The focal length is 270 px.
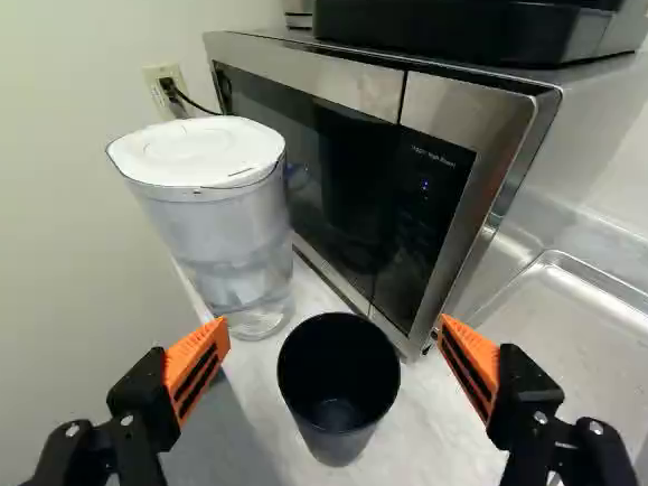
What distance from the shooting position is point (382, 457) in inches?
10.48

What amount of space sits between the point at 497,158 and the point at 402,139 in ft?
0.234

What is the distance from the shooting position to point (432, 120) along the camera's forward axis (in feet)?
0.585

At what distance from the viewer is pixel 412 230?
23.4cm

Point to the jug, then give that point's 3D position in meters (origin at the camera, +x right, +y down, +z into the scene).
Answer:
[226, 230], at (-0.085, -0.011, 0.236)

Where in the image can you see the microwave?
[411,188]

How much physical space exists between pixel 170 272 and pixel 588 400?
896mm

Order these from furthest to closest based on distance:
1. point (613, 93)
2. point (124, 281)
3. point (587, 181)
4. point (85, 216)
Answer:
point (124, 281) → point (85, 216) → point (587, 181) → point (613, 93)

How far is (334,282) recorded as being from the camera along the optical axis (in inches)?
16.43

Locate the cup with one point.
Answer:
[332, 433]

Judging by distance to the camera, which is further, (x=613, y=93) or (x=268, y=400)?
(x=268, y=400)

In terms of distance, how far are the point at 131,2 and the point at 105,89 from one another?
0.149 metres

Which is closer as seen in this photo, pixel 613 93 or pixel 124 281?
pixel 613 93

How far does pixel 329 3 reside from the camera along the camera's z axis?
0.895ft

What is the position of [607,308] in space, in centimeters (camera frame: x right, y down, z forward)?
(46.4, 10.7, 40.5)

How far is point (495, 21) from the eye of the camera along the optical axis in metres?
0.173

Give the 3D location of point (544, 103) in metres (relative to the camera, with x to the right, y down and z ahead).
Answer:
(0.114, -0.072, 0.137)

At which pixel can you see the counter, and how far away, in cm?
(439, 446), 27.1 cm

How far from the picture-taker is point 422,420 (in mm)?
291

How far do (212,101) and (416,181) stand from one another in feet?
1.881

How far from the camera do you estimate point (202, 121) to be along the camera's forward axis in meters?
0.318
